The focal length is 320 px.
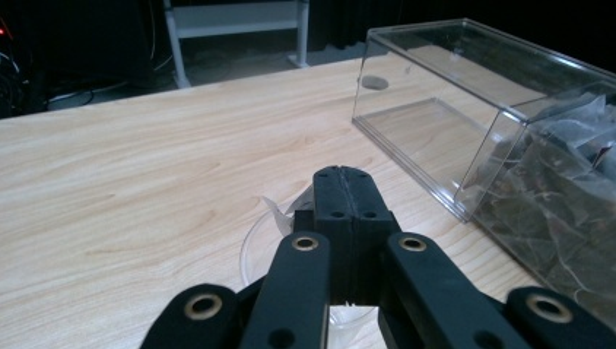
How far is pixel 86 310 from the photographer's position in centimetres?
20.7

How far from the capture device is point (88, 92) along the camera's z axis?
1.529 m

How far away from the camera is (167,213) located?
27.1 centimetres

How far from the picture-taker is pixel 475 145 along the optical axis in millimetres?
255

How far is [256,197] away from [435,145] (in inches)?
6.79

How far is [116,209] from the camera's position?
27.1 cm

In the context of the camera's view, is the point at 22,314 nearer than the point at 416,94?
Yes

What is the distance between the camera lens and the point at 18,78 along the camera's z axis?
1.342 metres

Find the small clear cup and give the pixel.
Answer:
(256, 244)

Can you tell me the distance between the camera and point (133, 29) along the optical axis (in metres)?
1.280

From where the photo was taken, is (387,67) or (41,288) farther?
(387,67)

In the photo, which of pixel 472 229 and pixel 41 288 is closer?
pixel 41 288

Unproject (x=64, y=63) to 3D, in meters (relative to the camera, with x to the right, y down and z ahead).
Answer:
(-1.101, -0.503, 1.426)

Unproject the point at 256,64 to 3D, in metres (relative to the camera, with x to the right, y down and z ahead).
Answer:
(-0.311, -0.659, 1.906)

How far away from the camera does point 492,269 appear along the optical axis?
0.828 feet

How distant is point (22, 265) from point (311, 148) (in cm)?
26.3

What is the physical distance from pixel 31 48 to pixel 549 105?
1.873m

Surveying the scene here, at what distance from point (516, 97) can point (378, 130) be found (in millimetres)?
162
